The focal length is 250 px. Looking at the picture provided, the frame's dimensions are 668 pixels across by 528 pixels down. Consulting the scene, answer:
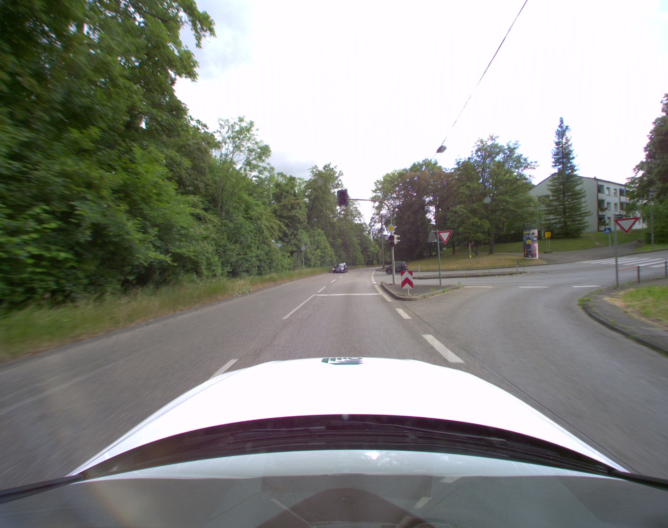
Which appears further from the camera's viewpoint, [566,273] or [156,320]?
[566,273]

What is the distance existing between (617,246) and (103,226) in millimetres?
47488

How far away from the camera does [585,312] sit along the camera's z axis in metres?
7.88

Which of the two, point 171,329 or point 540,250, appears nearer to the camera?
point 171,329

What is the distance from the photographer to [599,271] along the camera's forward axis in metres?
18.6

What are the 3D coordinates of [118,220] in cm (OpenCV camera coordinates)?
(-599, -113, 679)

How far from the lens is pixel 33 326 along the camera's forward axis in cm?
441

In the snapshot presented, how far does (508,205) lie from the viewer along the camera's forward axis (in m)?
33.3

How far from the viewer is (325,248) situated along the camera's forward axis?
39.0 metres

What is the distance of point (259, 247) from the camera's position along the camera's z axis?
17.7 m

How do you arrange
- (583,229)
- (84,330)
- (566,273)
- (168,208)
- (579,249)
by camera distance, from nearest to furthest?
1. (84,330)
2. (168,208)
3. (566,273)
4. (579,249)
5. (583,229)

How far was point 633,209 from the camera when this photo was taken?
4295 centimetres

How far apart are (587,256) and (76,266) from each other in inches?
1587

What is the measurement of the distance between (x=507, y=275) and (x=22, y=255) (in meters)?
25.3

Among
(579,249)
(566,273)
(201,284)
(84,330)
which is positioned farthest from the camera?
(579,249)

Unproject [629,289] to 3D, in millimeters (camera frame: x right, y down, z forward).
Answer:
(12711, 1169, 10912)

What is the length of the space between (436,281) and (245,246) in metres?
13.9

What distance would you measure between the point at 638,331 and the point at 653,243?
33845 mm

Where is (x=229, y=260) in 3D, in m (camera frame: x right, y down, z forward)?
(-5.97, -0.12, 13.70)

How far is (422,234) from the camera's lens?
45.6m

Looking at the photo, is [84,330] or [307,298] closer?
[84,330]

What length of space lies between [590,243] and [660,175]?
986 cm

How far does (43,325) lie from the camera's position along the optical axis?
15.0 feet
